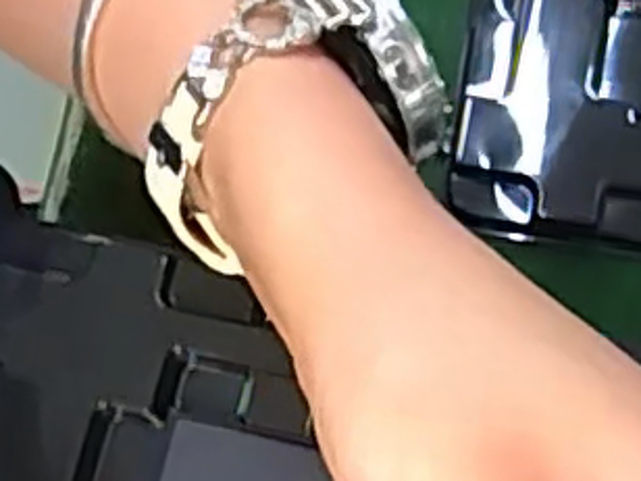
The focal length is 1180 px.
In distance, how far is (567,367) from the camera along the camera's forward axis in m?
0.187

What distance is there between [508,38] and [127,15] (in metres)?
0.112

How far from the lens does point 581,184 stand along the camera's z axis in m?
0.314

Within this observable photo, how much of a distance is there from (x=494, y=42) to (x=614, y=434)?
17.5 centimetres

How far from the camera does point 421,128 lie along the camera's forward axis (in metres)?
0.251

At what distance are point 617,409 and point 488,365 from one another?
2.2 cm

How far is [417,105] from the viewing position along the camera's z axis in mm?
247

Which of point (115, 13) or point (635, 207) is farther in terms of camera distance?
point (635, 207)

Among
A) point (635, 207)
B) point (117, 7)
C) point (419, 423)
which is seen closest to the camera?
point (419, 423)

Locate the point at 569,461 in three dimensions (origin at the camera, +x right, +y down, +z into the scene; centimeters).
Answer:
(3.8, 3.4, 17.7)

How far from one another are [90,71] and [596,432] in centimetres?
15.4

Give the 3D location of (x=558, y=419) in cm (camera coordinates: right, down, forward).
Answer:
(3.7, 2.8, 18.1)

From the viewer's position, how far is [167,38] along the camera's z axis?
274 millimetres

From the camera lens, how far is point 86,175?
0.347 meters

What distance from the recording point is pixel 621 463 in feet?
0.586

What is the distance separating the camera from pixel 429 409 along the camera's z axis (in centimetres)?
18.0

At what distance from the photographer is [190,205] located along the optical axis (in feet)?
0.830

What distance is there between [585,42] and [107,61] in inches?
5.02

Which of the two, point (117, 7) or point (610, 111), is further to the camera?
point (610, 111)

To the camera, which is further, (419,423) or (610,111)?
(610,111)

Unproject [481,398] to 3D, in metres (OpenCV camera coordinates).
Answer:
(0.025, 0.024, 0.181)

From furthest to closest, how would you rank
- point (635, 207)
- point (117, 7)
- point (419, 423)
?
point (635, 207) > point (117, 7) > point (419, 423)
